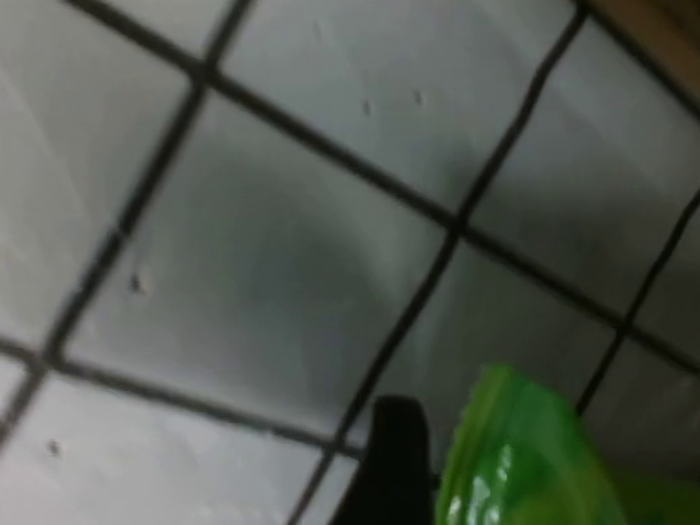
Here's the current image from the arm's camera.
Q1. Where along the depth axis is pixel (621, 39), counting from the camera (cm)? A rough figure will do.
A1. 14

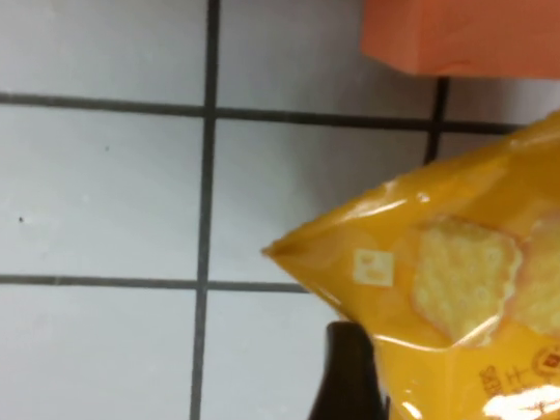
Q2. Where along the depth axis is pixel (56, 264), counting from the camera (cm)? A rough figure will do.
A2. 14

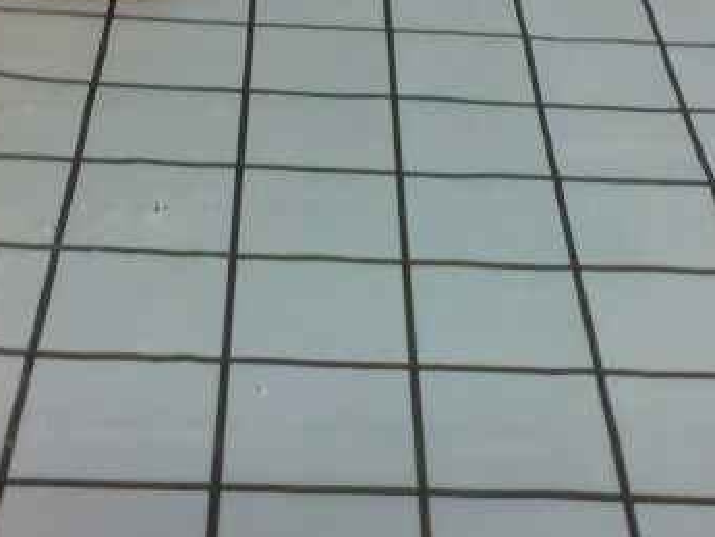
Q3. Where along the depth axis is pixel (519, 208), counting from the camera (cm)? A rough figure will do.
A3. 37

